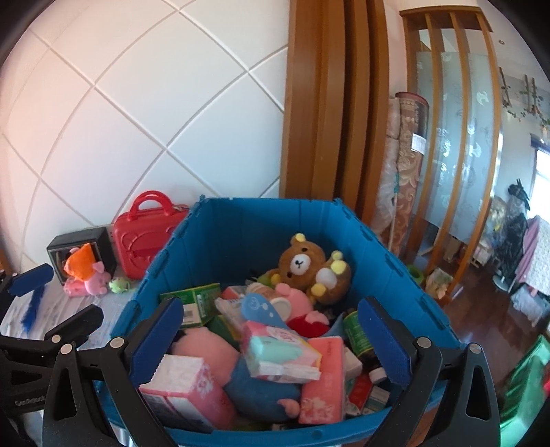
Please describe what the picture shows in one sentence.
The picture shows a large blue bin filled with plush toys and packaged items in a room, with black gripper parts visible at the edges of the view.
Could you tell me how far apart the blue plastic crate at pixel (261,220) and the red toy suitcase at pixel (148,234) really are?
35.6 cm
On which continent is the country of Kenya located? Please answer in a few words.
The continent of Africa
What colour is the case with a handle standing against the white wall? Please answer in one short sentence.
The case is red.
Is the green box at pixel (194,303) in excess of 20 cm from the lens? Answer yes or no.
yes
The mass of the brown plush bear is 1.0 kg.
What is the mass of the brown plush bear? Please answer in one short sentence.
The mass of the brown plush bear is 1.0 kg.
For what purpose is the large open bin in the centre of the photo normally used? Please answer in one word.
Storage
What's the distance to point (93,197) from the camera position?
58.0 cm
